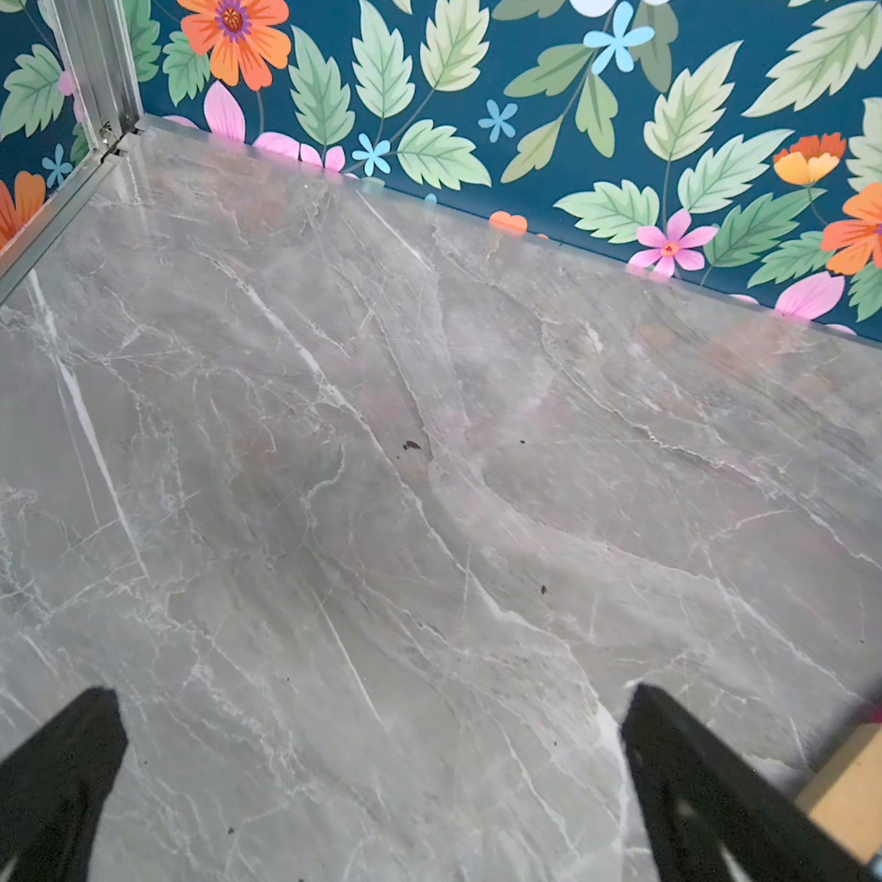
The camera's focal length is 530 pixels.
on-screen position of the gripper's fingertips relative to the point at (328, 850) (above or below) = above
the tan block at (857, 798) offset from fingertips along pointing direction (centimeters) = 7.6
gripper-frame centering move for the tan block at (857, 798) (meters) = right: 0.215, down: 0.165
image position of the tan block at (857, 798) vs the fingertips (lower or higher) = lower
